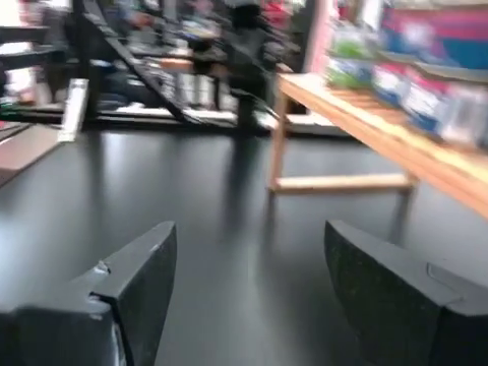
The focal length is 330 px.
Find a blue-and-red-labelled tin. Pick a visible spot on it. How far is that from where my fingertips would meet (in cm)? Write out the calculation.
Where the fingertips would meet: at (245, 240), depth ≈ 10.9 cm
Blue-and-red-labelled tin: at (476, 110), depth ≈ 19.7 cm
Forward = object depth − fingertip depth = 19.7 − 10.9 = 8.8 cm
Right of the fingertips ≈ 14.8 cm
Down from the fingertips ≈ -6.3 cm
Straight-line distance = √(forward² + right² + down²) = √(8.8² + 14.8² + (-6.3)²) = 18.3 cm
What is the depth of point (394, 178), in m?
0.552
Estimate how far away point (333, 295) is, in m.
0.316
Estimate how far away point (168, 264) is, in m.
0.096
